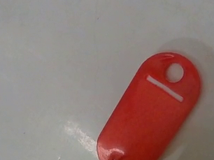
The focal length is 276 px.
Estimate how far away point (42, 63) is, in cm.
11.6
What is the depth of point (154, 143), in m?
0.093
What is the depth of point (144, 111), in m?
0.094
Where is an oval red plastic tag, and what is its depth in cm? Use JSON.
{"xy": [150, 116], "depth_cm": 9.3}
